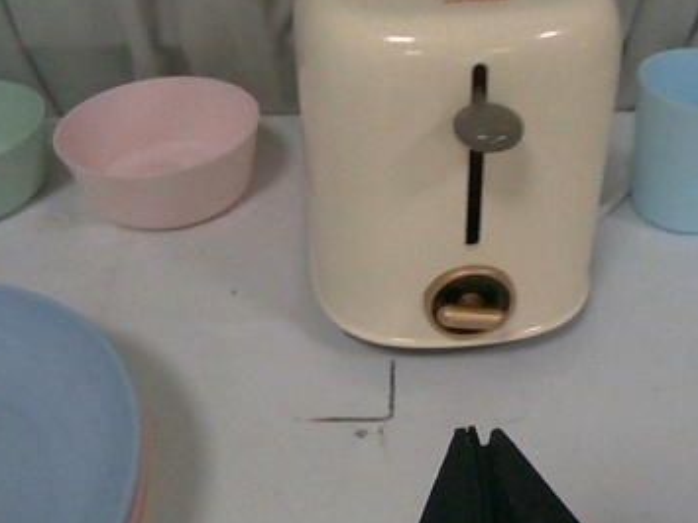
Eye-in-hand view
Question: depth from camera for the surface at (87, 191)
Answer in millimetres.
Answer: Depth: 450 millimetres.

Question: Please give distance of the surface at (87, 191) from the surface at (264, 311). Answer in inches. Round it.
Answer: That's roughly 5 inches.

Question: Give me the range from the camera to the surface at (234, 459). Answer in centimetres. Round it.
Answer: That's 33 centimetres.

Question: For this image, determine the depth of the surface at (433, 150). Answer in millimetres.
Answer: Depth: 292 millimetres.

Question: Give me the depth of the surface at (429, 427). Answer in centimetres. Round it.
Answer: Approximately 33 centimetres.

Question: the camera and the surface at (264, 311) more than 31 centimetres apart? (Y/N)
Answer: Y.

